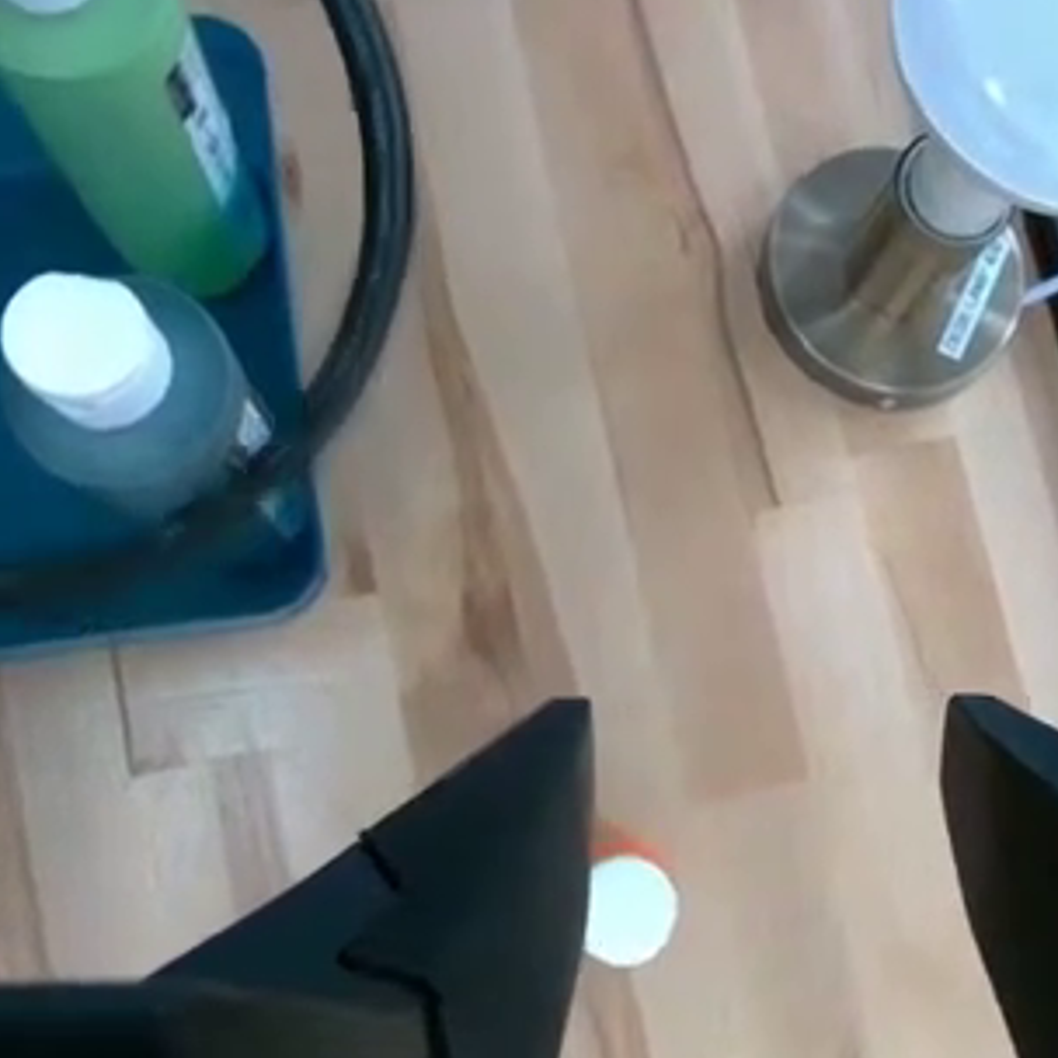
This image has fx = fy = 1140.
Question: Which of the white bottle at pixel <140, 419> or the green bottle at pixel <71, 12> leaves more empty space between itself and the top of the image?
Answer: the white bottle

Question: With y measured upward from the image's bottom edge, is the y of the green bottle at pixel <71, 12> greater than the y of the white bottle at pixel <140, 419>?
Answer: yes

